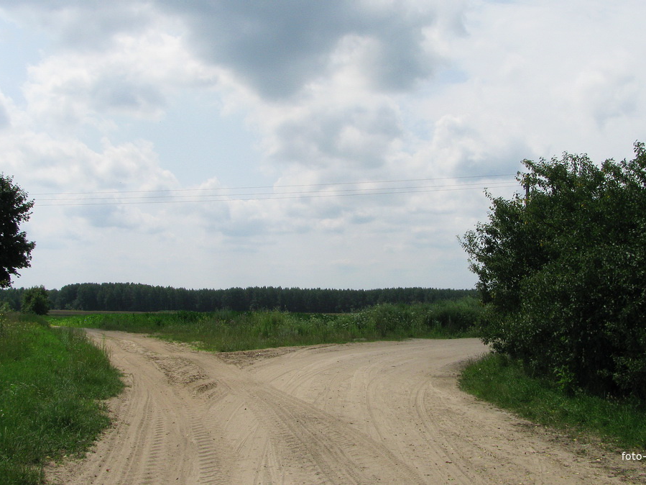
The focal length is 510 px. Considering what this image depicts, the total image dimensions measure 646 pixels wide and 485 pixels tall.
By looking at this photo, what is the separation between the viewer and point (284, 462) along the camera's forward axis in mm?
6593

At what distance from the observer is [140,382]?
1337 cm

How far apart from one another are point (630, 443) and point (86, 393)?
9.75 meters

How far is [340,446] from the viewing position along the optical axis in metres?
7.28

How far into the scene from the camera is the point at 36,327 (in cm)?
2652

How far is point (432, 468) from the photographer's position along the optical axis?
20.7 ft

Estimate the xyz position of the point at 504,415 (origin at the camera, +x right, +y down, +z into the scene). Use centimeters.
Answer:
(335, 319, 958)

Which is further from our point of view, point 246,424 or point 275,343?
point 275,343

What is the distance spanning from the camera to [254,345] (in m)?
21.5

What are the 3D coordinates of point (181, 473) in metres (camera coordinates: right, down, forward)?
(-1.74, 2.83, 6.25)

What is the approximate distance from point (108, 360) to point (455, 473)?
38.5ft

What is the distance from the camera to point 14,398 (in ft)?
28.6

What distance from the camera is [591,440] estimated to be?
7.74 metres

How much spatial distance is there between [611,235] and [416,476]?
251 inches

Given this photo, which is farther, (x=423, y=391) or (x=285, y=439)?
(x=423, y=391)

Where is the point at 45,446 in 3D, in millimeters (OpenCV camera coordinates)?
(-3725, 2735, 6779)

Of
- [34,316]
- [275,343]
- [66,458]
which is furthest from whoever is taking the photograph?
[34,316]

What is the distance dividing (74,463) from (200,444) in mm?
1729

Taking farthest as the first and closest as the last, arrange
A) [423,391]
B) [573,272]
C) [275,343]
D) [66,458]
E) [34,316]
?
[34,316], [275,343], [423,391], [573,272], [66,458]

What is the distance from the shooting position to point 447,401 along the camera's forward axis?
10.9 m

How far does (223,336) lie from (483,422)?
17.6 m

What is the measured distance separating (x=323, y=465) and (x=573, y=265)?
6808 millimetres

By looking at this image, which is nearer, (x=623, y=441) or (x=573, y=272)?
(x=623, y=441)
